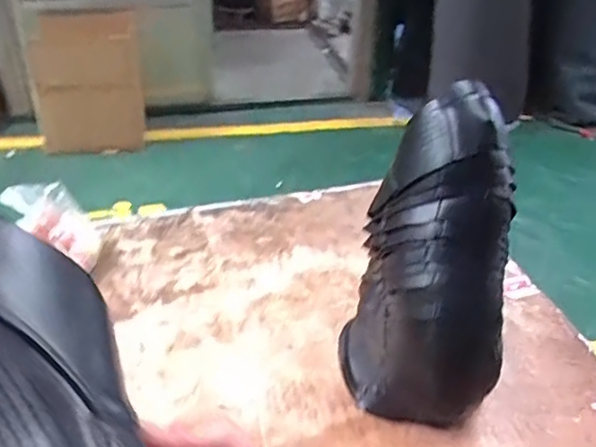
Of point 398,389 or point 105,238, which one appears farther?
point 105,238

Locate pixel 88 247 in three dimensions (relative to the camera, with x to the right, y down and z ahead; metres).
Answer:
(-0.369, 0.042, 1.077)

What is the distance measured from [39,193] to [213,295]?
1.145 ft

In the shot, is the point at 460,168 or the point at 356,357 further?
the point at 356,357

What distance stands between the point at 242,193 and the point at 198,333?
69.48 inches

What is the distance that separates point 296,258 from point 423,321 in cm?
43.5

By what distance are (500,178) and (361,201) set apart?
2.139ft

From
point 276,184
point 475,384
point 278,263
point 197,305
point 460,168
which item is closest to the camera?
point 460,168

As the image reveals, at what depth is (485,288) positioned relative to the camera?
677 millimetres

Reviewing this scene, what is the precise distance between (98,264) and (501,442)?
729 mm

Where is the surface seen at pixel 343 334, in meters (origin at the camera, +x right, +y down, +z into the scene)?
(0.069, 0.168, 0.929)

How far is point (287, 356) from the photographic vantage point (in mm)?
892

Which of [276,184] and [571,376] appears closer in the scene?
[571,376]

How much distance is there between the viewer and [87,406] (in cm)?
24.8

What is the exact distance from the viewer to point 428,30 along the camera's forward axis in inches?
109.13

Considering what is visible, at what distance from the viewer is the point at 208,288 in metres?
1.065

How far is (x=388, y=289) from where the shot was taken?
0.741 m

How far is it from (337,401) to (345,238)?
38.8cm

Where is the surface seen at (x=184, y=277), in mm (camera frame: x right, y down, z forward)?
(-196, 94, 1058)

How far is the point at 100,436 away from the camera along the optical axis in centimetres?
24.3

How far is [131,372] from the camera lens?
894 millimetres

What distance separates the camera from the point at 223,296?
1031mm

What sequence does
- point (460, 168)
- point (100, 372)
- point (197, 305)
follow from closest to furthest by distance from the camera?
point (100, 372), point (460, 168), point (197, 305)
